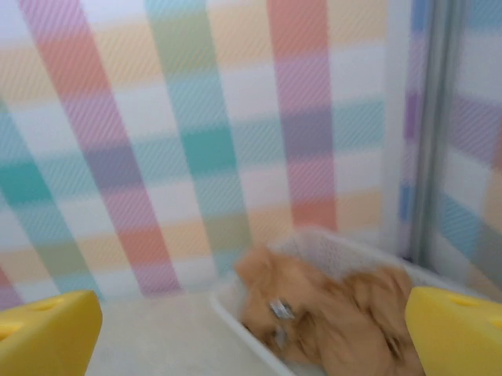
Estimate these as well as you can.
In the gripper frame, the vertical correction needed to align with the tan t-shirt at pixel (337, 313) is 28.6 centimetres down.
The lateral shift required before the jaws line up with the tan t-shirt at pixel (337, 313) is 12.8 centimetres right.
